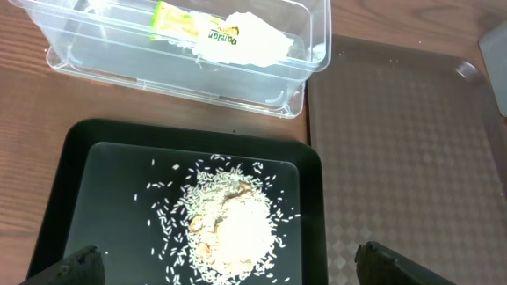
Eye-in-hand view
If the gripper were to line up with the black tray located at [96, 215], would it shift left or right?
Left
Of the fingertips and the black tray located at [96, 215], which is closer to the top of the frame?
The black tray located at [96, 215]
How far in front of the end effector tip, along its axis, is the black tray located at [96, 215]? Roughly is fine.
17 cm
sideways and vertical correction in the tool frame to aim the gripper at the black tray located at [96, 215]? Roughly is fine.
Left 14 cm, then down 11 cm
